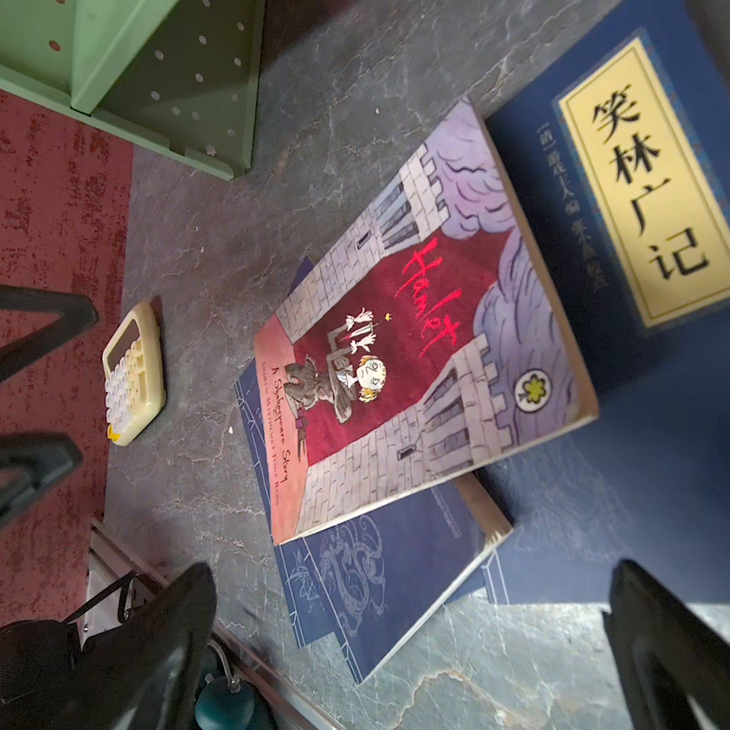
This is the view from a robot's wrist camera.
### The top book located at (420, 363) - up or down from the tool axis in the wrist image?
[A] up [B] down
[A] up

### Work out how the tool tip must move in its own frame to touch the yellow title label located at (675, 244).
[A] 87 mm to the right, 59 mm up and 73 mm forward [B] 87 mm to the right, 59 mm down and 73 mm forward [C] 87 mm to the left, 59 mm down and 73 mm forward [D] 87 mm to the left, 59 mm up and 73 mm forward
[A] 87 mm to the right, 59 mm up and 73 mm forward

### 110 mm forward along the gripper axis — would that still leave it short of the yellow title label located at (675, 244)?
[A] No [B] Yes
[A] No

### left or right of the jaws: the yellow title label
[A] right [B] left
[A] right

